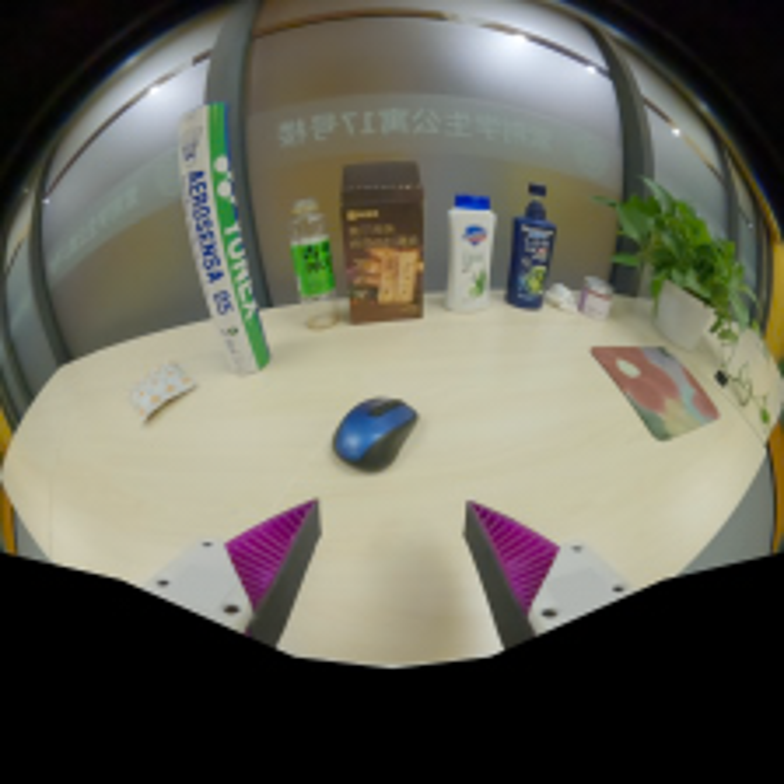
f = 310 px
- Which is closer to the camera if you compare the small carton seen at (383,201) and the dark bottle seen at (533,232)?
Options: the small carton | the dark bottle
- the small carton
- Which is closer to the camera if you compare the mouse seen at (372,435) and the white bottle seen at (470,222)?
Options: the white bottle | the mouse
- the mouse
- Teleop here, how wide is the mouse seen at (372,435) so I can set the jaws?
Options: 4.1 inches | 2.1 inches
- 2.1 inches
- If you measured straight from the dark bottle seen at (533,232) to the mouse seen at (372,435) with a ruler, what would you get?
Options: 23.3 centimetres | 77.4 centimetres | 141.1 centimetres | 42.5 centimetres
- 42.5 centimetres
